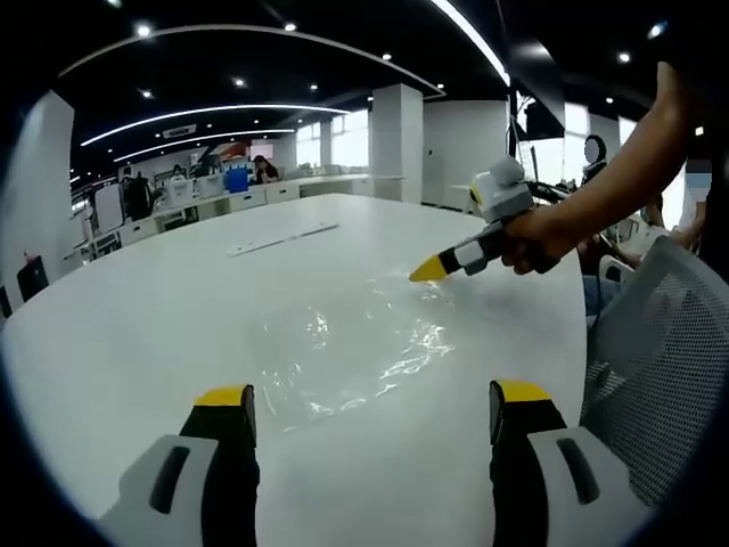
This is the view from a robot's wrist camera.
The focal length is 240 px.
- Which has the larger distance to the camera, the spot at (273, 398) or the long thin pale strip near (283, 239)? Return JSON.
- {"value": "long thin pale strip near (283, 239)"}
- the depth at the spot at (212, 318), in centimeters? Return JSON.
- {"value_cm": 25.4}
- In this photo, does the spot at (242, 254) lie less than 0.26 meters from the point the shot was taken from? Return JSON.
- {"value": false}
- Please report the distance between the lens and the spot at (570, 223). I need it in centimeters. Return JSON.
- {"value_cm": 19.3}
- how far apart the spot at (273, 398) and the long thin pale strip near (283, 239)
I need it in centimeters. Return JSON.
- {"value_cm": 42.8}
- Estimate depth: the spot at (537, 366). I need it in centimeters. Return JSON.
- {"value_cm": 18.5}
